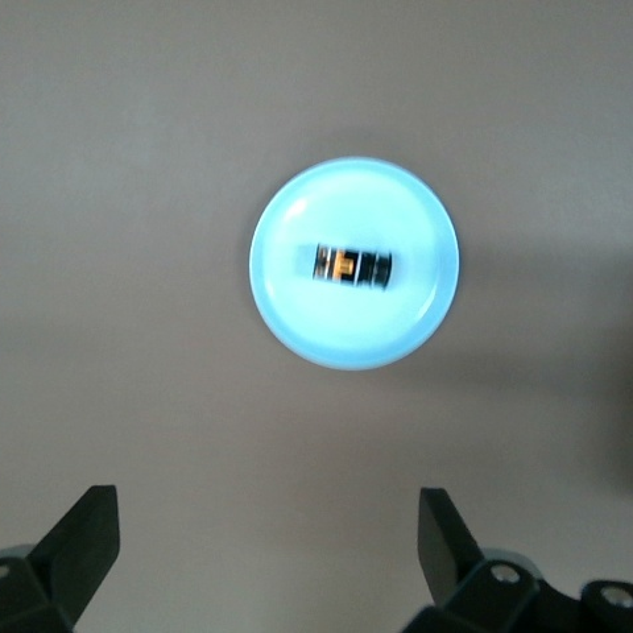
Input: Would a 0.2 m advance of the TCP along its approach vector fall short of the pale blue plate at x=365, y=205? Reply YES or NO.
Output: YES
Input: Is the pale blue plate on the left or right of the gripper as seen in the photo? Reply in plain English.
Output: Right!
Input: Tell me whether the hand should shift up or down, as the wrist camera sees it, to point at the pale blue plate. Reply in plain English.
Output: That's a move up.
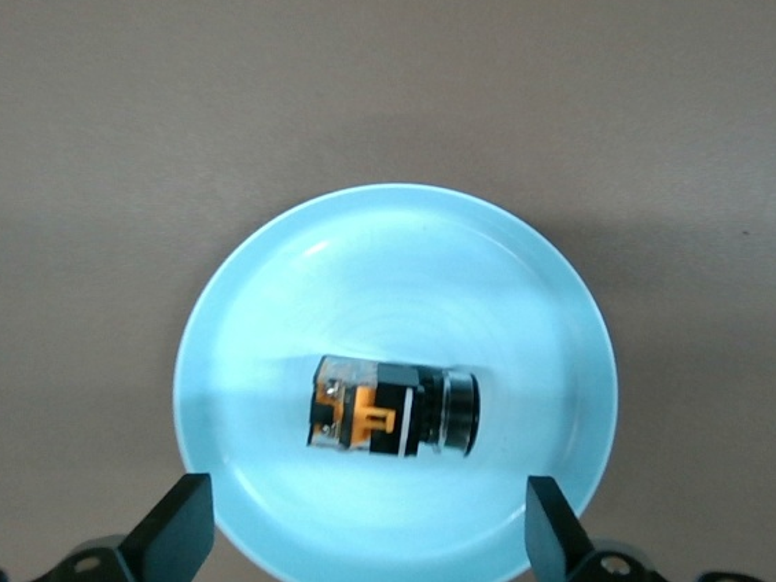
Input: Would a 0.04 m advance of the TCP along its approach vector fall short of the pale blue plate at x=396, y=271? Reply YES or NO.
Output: YES
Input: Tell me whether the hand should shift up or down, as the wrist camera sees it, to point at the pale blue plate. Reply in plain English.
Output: That's a move up.
